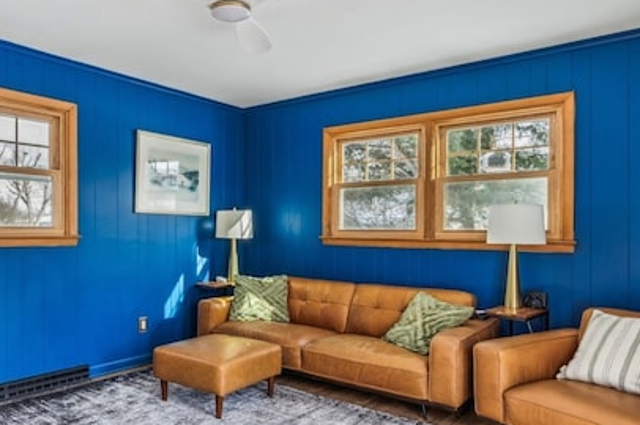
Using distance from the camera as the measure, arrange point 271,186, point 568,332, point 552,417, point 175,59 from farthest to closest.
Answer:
point 271,186 > point 175,59 > point 568,332 > point 552,417

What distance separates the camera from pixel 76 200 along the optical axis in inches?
150

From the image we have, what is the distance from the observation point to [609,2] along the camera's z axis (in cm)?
310

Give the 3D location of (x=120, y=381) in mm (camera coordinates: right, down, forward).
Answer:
(-1560, 1325, 3851)

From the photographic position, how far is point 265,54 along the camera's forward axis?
3.82 metres

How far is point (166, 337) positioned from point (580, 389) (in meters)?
3.31

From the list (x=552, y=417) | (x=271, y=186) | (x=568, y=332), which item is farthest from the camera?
(x=271, y=186)

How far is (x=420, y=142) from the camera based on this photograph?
440 centimetres

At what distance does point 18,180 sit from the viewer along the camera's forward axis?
11.4ft

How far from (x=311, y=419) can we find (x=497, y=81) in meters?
2.79

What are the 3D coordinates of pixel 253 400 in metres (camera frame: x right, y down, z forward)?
(-0.47, 1.30, 3.49)

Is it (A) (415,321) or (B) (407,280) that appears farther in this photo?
(B) (407,280)

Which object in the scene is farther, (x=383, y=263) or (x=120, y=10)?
(x=383, y=263)

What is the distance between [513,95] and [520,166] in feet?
1.72

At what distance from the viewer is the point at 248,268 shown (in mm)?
5420

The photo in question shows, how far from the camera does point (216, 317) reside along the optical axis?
14.1 feet

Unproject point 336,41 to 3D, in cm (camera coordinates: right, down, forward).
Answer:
(10, -118, 362)

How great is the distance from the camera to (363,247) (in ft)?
15.3

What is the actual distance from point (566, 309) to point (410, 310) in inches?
41.1

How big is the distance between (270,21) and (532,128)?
2.05m

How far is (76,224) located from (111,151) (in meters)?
0.70

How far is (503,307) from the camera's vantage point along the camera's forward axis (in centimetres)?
368

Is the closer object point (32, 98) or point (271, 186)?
point (32, 98)
